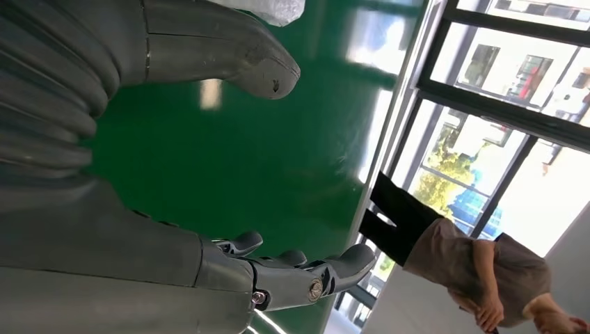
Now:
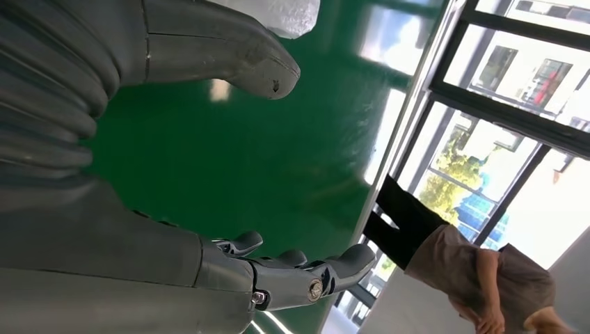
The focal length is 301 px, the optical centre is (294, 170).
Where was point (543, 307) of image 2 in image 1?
[540, 293]
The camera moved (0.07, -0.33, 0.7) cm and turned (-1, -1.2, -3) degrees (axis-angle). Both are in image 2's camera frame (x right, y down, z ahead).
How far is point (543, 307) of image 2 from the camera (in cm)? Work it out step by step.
In image 1: (540, 293)
Lens distortion: small
With the camera's turn undone = (540, 293) rotated by (1, 1.2, 3) degrees = (542, 302)
Disparity in y = 302 - 307 = -5 px, too small to triangulate
Depth by eye ≈ 110.9 cm
